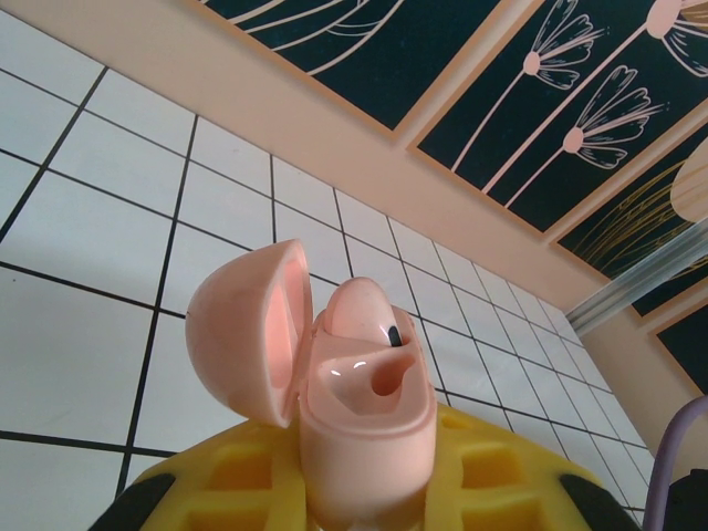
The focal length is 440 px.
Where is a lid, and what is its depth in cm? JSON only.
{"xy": [249, 314], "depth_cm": 6.3}
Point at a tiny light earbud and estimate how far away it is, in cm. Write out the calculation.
Location: (360, 312)
Edges: (328, 303), (392, 314)
Size in pixels = sqrt((392 - 328)^2 + (314 - 303)^2) = 65 px
Actual size: about 1.2 cm
Depth = focal length * actual size / size in pixels = 440 * 1.2 / 65 = 8.1 cm
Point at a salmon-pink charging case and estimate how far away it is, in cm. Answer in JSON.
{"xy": [352, 364], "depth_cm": 7.4}
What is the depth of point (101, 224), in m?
0.33
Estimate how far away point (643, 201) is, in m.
0.74
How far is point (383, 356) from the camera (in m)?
0.08
